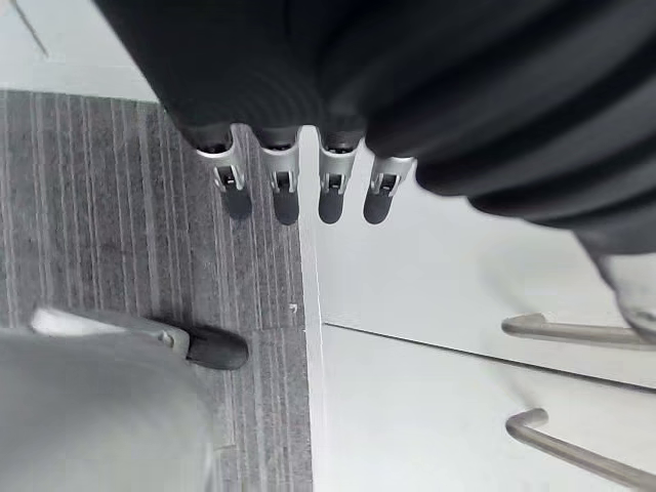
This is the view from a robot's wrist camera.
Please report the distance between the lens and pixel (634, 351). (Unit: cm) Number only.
12.3
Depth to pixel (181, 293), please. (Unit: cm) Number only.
57.9
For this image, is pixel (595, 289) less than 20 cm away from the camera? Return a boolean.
true
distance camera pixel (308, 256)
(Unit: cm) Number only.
61.7
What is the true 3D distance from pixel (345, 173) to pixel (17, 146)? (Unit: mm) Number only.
654
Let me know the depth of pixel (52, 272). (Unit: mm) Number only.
518
